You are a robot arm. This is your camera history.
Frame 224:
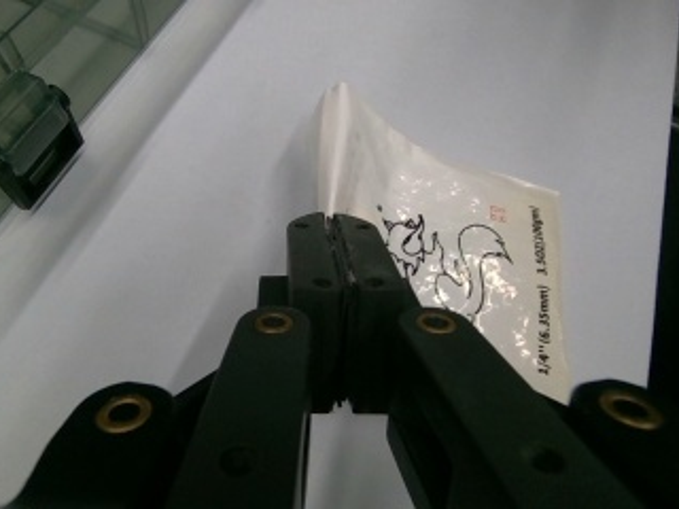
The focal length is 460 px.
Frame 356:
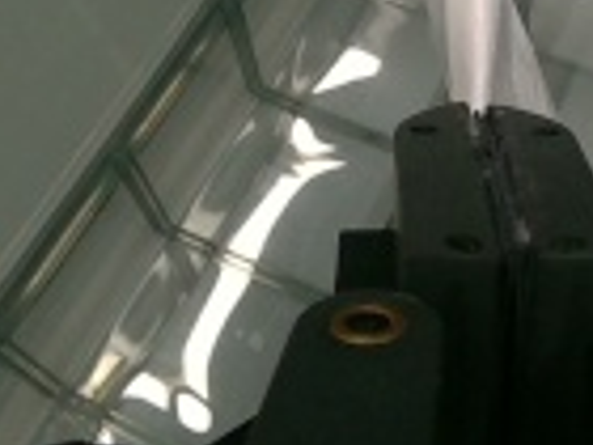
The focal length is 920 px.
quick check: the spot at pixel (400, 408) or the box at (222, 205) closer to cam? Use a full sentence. Of the spot at pixel (400, 408) and the box at (222, 205), the one in front from the camera's view is the spot at pixel (400, 408).
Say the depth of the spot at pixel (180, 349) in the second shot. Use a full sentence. In camera coordinates, the spot at pixel (180, 349) in the second shot has a depth of 23.4 centimeters.
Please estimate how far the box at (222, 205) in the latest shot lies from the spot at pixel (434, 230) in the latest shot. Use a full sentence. The Euclidean distance from the box at (222, 205) in the latest shot to the spot at pixel (434, 230) in the latest shot measures 16.4 centimeters.
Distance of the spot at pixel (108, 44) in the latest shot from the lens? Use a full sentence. The distance between the camera and the spot at pixel (108, 44) in the latest shot comes out to 27.4 centimeters.
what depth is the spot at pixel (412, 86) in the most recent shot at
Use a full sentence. The spot at pixel (412, 86) in the most recent shot is at a depth of 25.9 centimeters.
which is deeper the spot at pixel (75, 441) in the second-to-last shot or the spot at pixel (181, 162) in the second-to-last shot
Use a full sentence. Of the two, the spot at pixel (75, 441) in the second-to-last shot and the spot at pixel (181, 162) in the second-to-last shot, the farther is the spot at pixel (181, 162) in the second-to-last shot.
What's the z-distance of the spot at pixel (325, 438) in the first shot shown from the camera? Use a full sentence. The range from the camera to the spot at pixel (325, 438) in the first shot shown is 11.7 centimeters.
